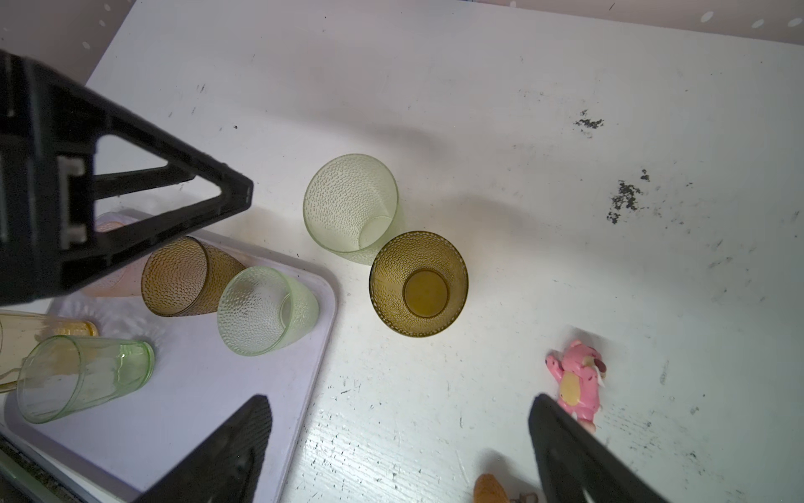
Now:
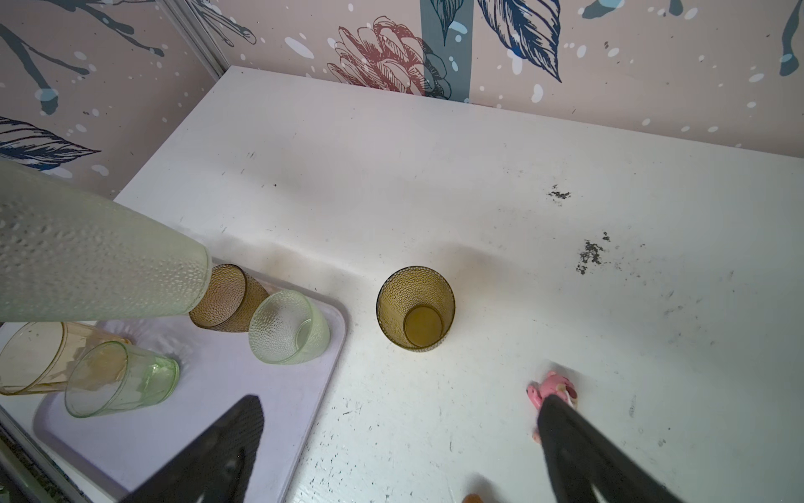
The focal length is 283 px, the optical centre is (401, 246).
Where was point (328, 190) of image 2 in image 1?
[302, 131]
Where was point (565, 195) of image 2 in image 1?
[597, 123]
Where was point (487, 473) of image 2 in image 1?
[501, 448]
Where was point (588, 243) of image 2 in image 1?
[623, 184]
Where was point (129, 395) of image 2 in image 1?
[95, 391]
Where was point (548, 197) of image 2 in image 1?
[575, 127]
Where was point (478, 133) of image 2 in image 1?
[487, 44]
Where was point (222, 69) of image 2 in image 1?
out of view
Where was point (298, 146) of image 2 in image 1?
[259, 74]
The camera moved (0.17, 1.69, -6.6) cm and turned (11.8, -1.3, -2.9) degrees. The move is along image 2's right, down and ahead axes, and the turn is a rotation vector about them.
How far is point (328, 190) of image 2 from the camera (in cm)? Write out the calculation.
Same point in image 1: (302, 131)
Lens distortion: small
Without the rotation = (302, 131) rotated by (-11.8, 1.3, 2.9) degrees = (319, 191)
Parallax in x = 319 - 328 = -9 px, too small to triangulate
Depth ≈ 47.6 cm
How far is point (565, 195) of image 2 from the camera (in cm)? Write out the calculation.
Same point in image 1: (597, 123)
Lens distortion: small
Without the rotation = (597, 123) rotated by (-11.8, 1.3, 2.9) degrees = (599, 196)
Parallax in x = 599 - 565 = 34 px
Pixels from centre = 599 - 401 = 198 px
Depth = (focal length * move right - pixels from centre * move ahead) / parallax = (283 * 0.17 - 198 * (-6.6)) / 34 = (48.11 - (-1306.8)) / 34 = 1354.91 / 34 = 39.9 cm
